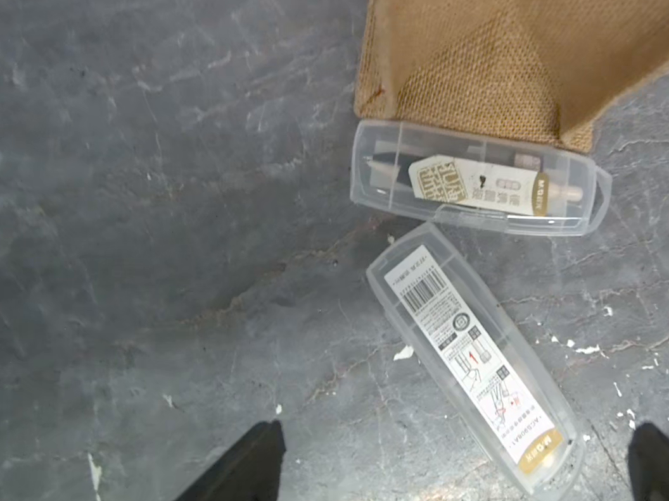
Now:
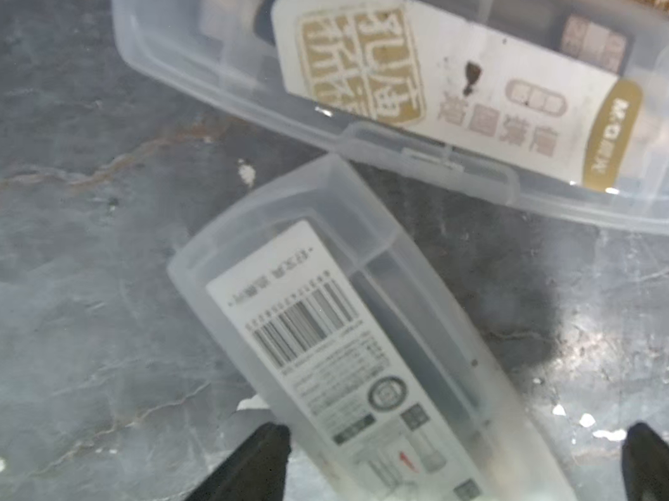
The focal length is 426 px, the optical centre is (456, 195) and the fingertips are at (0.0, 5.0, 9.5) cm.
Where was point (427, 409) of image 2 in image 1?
[479, 328]
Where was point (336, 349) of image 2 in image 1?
[438, 301]
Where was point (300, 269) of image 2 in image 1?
[421, 265]
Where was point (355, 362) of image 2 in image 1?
[446, 307]
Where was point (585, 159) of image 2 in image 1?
[532, 205]
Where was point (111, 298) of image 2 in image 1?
[334, 308]
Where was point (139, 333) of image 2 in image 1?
[347, 324]
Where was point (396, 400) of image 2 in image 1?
[465, 324]
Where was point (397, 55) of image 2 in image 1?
[454, 177]
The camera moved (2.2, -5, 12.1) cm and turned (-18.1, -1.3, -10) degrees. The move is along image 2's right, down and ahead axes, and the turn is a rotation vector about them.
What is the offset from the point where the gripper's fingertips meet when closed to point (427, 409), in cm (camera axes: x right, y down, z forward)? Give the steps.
Match in image 1: (479, 328)
Lens distortion: small
With the camera's turn undone = (479, 328) rotated by (18.1, 1.3, 10) degrees = (477, 193)
Disparity in y = 193 - 409 = -216 px
Pixels from centre = 193 - 195 = -2 px
Depth = (focal length · move down - pixels from centre · move ahead) / disparity = (426 · (-5) - (-2) · 12.1) / (-216) = (-2130 - (-24.2)) / (-216) = -2105.8 / (-216) = 9.7 cm
Right of the camera ≈ -0.6 cm
Down from the camera ≈ 4.6 cm
Offset = (right, down, depth) - fingertips = (-0.6, 4.6, 9.7) - (0.0, 5.0, 9.5) = (-0.6, -0.4, 0.2) cm
Would the fingertips close on that exact spot? yes
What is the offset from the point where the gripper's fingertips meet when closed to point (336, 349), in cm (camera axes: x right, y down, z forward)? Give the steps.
Match in image 1: (438, 301)
Lens distortion: small
With the camera's turn undone = (438, 301) rotated by (18.1, 1.3, 10) degrees = (442, 161)
Disparity in y = 161 - 349 = -188 px
Pixels from centre = 161 - 195 = -34 px
Depth = (focal length · move down - pixels from centre · move ahead) / disparity = (426 · (-5) - (-34) · 12.1) / (-188) = (-2130 - (-411.4)) / (-188) = -1718.6 / (-188) = 9.1 cm
Right of the camera ≈ -2.6 cm
Down from the camera ≈ 3.1 cm
Offset = (right, down, depth) - fingertips = (-2.6, 3.1, 9.1) - (0.0, 5.0, 9.5) = (-2.6, -1.9, -0.4) cm
Would the fingertips close on that exact spot? no
